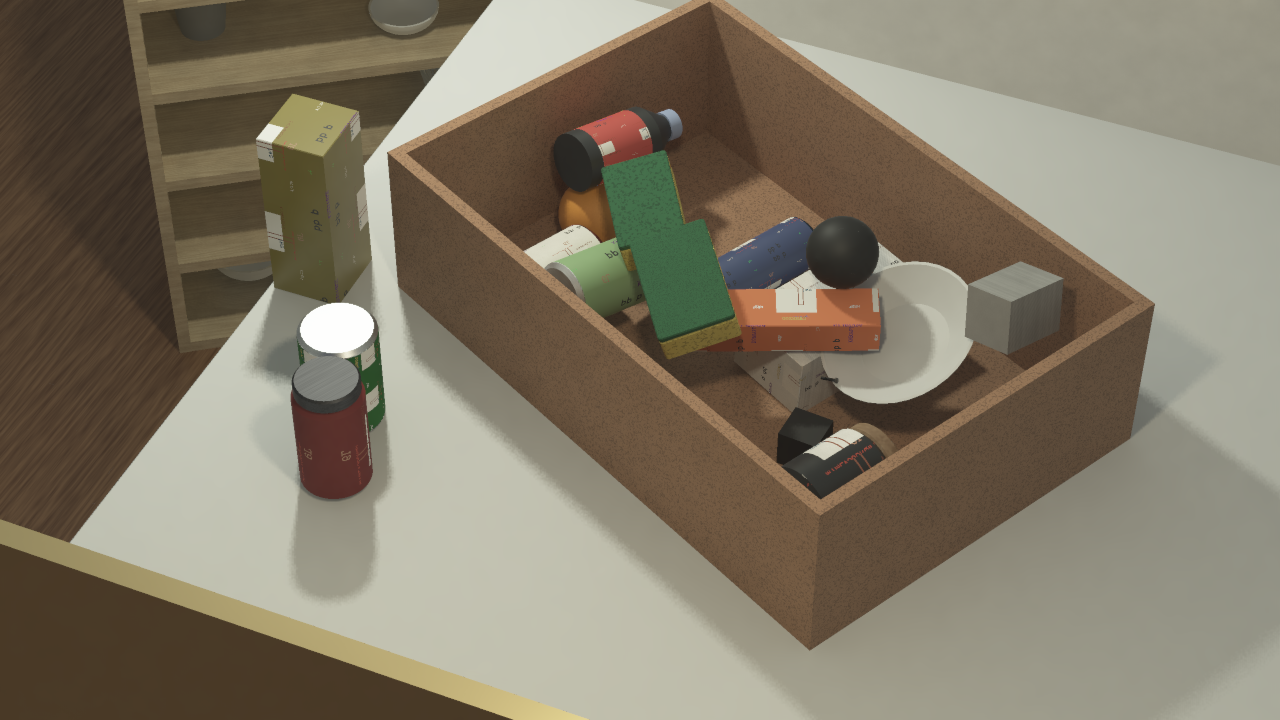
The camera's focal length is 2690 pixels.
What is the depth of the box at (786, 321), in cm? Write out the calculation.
True size ≈ 5.6 cm
Opposite edges: (786, 289), (787, 350)
Apparent size = √((787 − 786)² + (350 − 289)²) = 61 px
Distance = focal length × true size / apparent size = 2690 × 5.6 / 61 = 247.0 cm
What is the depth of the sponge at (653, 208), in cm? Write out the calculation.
True size ≈ 6.5 cm
Opposite edges: (612, 219), (680, 202)
Apparent size = √((680 − 612)² + (219 − 202)²) = 70 px
Distance = focal length × true size / apparent size = 2690 × 6.5 / 70 = 249.8 cm
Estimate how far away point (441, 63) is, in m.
3.63
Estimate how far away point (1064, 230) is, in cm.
269.8
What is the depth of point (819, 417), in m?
2.45
